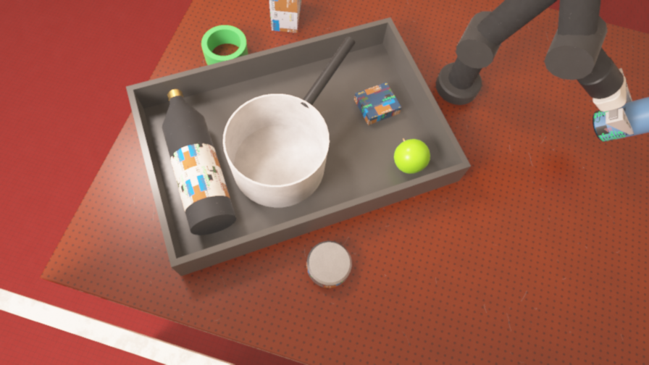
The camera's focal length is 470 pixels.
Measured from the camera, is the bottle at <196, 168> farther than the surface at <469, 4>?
no
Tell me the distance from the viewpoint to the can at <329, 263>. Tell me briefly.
Roughly 0.880 m from the viewpoint.
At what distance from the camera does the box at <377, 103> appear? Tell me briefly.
Close to 1.033 m.
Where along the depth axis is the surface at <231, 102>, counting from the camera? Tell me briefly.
Roughly 1.047 m from the viewpoint.
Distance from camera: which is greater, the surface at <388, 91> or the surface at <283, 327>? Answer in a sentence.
The surface at <388, 91> is deeper.
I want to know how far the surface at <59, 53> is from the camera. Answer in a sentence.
The camera is 2.075 m from the surface at <59, 53>.
